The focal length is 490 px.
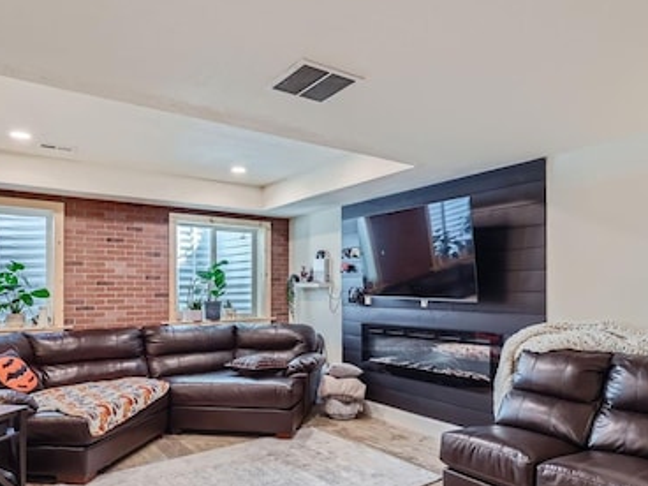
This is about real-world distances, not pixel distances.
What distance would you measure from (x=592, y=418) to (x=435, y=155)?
6.36 feet

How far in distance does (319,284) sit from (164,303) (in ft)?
5.79

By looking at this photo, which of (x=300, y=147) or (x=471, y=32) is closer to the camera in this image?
(x=471, y=32)

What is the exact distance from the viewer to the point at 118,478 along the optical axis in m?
3.20

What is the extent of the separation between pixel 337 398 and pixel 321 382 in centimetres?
27

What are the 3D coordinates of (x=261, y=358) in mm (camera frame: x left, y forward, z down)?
(600, 4638, 1110)

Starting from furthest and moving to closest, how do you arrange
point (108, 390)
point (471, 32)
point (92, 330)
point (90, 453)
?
point (92, 330)
point (108, 390)
point (90, 453)
point (471, 32)

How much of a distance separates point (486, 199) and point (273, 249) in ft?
10.0

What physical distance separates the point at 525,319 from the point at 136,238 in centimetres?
392

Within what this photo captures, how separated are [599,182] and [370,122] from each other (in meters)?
1.65

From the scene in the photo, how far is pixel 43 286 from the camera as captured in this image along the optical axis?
4.75 metres

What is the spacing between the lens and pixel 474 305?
4038 millimetres

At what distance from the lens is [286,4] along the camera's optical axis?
1.70 m

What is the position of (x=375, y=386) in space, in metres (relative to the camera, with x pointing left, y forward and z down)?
(-0.52, 4.93, 1.47)

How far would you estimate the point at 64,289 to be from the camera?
188 inches

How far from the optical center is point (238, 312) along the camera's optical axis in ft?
20.0

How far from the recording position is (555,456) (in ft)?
8.02

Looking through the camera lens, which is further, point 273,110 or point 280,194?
point 280,194

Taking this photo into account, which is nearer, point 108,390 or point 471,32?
point 471,32

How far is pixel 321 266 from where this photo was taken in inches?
228

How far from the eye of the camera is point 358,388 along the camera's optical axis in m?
4.80

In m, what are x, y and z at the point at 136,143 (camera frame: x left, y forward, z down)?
(1.53, 4.07, -0.80)

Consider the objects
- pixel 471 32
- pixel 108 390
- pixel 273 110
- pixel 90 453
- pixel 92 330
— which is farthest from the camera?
pixel 92 330
